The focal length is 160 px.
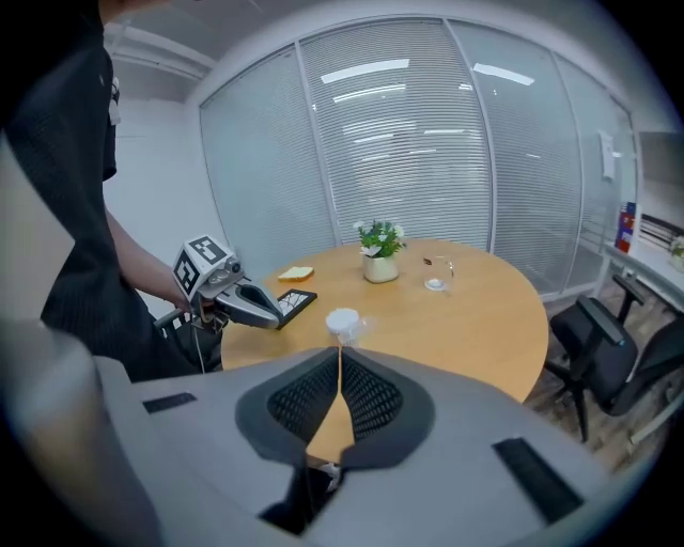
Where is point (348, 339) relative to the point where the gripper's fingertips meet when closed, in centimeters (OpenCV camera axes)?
(1.6, 5.4, 13.7)

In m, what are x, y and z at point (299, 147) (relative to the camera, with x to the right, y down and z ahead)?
(-0.294, -0.840, 0.923)

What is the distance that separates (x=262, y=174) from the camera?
104.3 cm

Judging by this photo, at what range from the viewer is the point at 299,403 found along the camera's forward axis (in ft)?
0.208

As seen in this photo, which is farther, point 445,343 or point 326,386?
point 445,343

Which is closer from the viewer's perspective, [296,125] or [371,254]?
[371,254]

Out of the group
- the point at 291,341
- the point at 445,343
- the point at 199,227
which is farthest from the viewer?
the point at 199,227

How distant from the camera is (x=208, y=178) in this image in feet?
3.681

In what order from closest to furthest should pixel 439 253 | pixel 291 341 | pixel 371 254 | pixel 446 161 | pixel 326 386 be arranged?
1. pixel 326 386
2. pixel 291 341
3. pixel 371 254
4. pixel 439 253
5. pixel 446 161

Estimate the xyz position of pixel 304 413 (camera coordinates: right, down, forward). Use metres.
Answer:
(-0.020, 0.072, 0.065)

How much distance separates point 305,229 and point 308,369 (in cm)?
117.6

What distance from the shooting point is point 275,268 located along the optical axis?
1.356 meters

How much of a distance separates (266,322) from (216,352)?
1.379 meters

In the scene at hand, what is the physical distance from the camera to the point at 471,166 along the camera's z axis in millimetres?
742

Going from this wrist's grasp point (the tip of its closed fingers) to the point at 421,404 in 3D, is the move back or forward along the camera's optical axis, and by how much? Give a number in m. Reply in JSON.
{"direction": "back", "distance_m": 0.061}

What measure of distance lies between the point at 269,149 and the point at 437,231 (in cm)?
131.3

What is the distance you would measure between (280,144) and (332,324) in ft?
4.163

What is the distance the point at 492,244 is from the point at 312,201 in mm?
1295

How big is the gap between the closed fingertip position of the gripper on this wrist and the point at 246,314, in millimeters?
175

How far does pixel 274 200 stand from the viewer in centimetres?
111.2

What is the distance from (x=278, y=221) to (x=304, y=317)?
101.2 centimetres

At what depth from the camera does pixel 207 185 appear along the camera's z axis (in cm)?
112.7

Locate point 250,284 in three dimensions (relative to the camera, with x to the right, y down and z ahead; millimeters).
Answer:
(-166, 24, 268)

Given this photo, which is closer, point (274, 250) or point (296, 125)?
point (296, 125)

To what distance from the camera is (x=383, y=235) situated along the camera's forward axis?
46.4cm

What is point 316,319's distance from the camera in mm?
379

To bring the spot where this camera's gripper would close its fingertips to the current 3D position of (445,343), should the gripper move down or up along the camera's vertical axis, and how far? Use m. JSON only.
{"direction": "down", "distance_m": 0.074}
